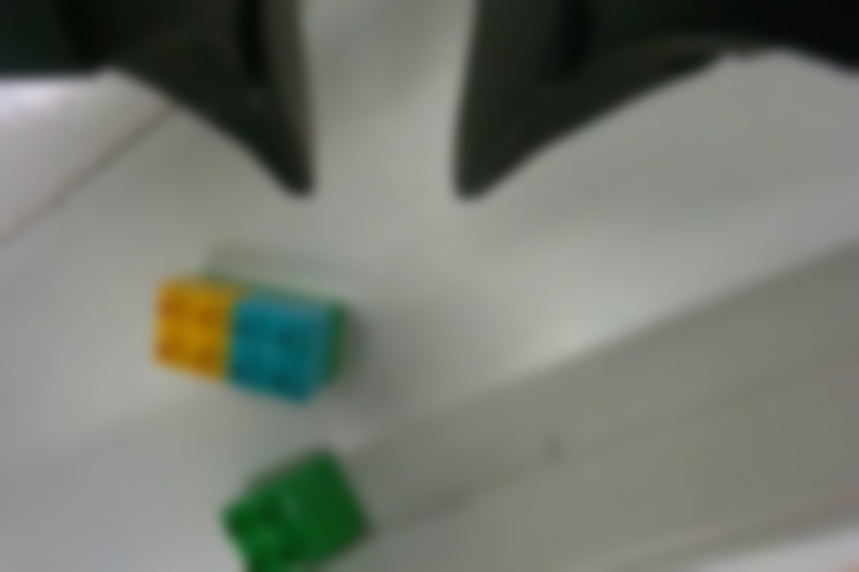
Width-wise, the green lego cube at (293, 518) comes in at 4 cm.
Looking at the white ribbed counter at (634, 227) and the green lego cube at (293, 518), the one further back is the green lego cube.
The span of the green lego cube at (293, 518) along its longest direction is 5 cm.
